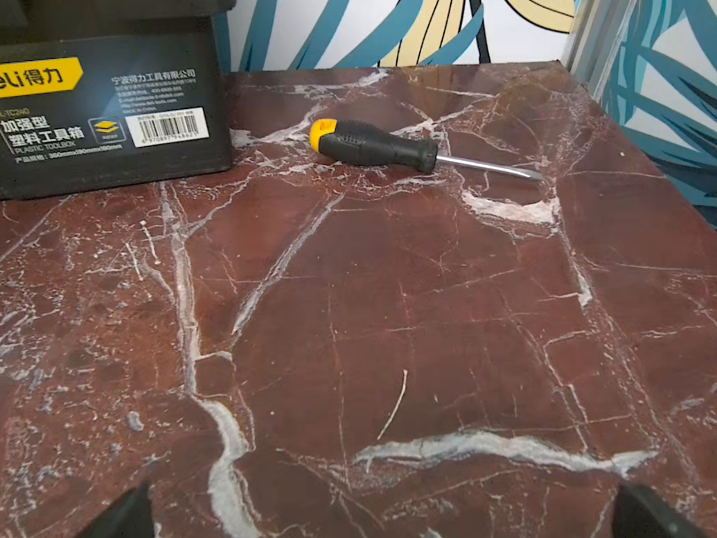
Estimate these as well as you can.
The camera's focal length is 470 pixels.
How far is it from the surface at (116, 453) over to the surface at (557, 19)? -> ~47.4 centimetres
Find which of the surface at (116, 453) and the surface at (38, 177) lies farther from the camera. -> the surface at (38, 177)
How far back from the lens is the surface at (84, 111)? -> ~25.8 centimetres
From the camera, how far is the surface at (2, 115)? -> ~25.0 centimetres
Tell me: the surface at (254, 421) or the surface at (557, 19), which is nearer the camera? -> the surface at (254, 421)
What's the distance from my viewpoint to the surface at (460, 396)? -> ~21.7 centimetres
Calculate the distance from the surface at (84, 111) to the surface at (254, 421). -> ~18.2 centimetres
